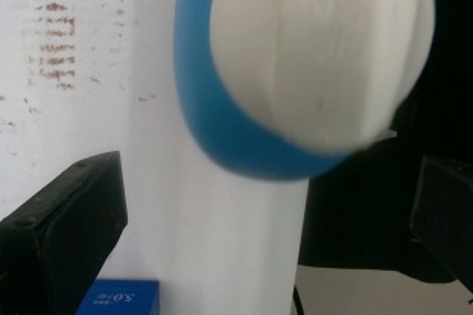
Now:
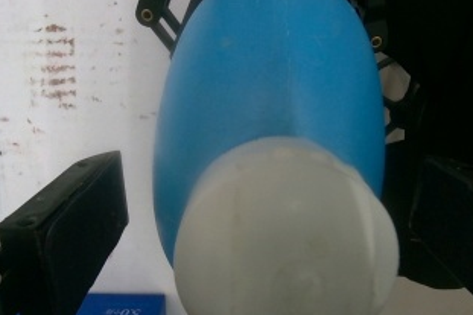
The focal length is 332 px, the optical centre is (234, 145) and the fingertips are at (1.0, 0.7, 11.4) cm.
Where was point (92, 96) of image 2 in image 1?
[90, 77]
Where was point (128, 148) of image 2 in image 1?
[127, 130]
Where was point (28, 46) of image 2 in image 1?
[27, 24]
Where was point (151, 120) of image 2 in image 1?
[150, 103]
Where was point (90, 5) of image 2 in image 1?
out of view
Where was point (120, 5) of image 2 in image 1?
out of view
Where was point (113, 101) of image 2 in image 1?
[112, 82]
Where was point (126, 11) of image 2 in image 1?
out of view
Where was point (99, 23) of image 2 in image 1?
[101, 3]
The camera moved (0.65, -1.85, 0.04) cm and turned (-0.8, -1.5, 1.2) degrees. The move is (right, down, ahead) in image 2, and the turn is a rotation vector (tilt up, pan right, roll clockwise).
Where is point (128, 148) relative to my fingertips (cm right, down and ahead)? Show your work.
Same point in image 1: (127, 130)
Lens distortion: small
With the camera's turn undone = (127, 130) rotated by (0.8, 1.5, -1.2) degrees = (136, 128)
Disparity in y = 128 - 148 = -20 px
Pixels from centre = 128 - 145 = -17 px
Depth = (focal length * move down - pixels from centre * move ahead) / disparity = (332 * (-1.85) - (-17) * 0.04) / (-20) = (-614.2 - (-0.68)) / (-20) = -613.52 / (-20) = 30.7 cm
Right of the camera = (x - centre x) * depth / focal length = (128 - 234) * 30.7 / 332 = -9.8 cm
Down from the camera = (y - centre y) * depth / focal length = (148 - 145) * 30.7 / 332 = 0.3 cm
Offset = (right, down, depth) - fingertips = (-9.8, 0.3, 30.7) - (1.0, 0.7, 11.4) = (-10.8, -0.4, 19.3) cm
If I closed now, would that point be between the fingertips? no
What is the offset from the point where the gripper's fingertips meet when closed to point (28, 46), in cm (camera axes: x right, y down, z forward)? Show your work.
Same point in image 1: (27, 24)
Lens distortion: small
With the camera's turn undone = (27, 24) rotated by (0.8, 1.5, -1.2) degrees = (35, 25)
Disparity in y = 25 - 46 = -21 px
Pixels from centre = 25 - 145 = -120 px
Depth = (focal length * move down - pixels from centre * move ahead) / disparity = (332 * (-1.85) - (-120) * 0.04) / (-21) = (-614.2 - (-4.8)) / (-21) = -609.4 / (-21) = 29.0 cm
Right of the camera: about -18.2 cm
Down from the camera: about -8.7 cm
Offset = (right, down, depth) - fingertips = (-18.2, -8.7, 29.0) - (1.0, 0.7, 11.4) = (-19.2, -9.4, 17.6) cm
If I closed now, would that point be between the fingertips? no
